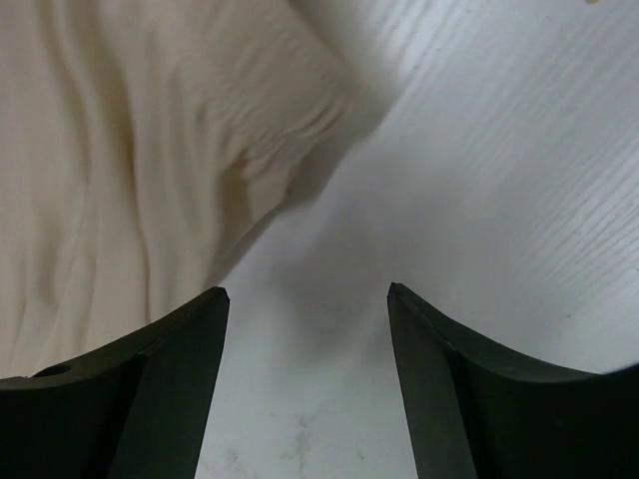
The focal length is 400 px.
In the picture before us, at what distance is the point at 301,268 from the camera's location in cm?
17.9

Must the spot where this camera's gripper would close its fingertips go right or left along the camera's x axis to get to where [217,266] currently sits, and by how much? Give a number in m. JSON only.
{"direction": "left", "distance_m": 0.045}

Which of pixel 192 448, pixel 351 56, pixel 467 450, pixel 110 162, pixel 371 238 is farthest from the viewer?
pixel 110 162

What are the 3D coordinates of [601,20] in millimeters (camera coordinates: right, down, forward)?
(82, -65, 114)

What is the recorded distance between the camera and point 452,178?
143mm

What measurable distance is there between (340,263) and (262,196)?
0.044 meters

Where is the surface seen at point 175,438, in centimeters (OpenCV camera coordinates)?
(-3.6, 4.8, 9.5)

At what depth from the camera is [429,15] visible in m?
0.128

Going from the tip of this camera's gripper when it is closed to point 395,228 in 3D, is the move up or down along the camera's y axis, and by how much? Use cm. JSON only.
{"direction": "up", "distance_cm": 2.5}

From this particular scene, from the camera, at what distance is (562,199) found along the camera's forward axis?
0.133m

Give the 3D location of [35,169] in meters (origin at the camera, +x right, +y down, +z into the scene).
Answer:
(-0.159, -0.041, 0.216)

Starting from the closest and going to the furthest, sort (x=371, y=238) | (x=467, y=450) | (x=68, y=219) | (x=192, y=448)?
(x=467, y=450) < (x=192, y=448) < (x=371, y=238) < (x=68, y=219)

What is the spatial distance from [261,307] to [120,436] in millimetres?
124

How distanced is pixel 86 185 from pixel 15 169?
5.3 cm

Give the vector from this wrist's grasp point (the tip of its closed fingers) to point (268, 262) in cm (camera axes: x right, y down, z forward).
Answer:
(-2.0, -1.0, 3.5)

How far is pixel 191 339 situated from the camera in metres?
0.108

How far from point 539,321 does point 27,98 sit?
26.2cm

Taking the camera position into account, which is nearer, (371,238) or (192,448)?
(192,448)

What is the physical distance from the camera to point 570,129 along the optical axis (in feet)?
0.412

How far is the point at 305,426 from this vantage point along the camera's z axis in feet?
0.700

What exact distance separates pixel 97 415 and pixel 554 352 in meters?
0.156

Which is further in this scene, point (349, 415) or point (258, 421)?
point (258, 421)

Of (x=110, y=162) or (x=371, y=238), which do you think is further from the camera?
(x=110, y=162)

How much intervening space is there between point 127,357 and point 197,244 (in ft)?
0.356

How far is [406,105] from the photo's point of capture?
0.140 m

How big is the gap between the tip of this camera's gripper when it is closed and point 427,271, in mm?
49

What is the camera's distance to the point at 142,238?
0.202 metres
